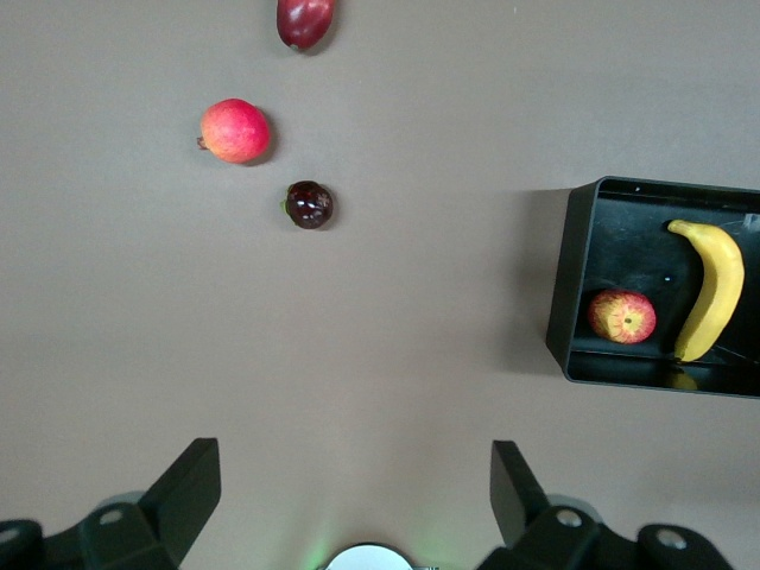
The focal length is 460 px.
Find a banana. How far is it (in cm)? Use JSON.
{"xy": [710, 314], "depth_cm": 59.0}
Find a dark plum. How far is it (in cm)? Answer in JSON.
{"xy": [306, 204], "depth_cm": 56.5}
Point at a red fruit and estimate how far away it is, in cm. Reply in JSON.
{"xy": [233, 127], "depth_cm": 53.4}
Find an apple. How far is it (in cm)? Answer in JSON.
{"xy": [621, 315], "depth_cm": 56.6}
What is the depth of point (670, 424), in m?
0.661
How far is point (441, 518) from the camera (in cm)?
69.7
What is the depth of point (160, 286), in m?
0.642
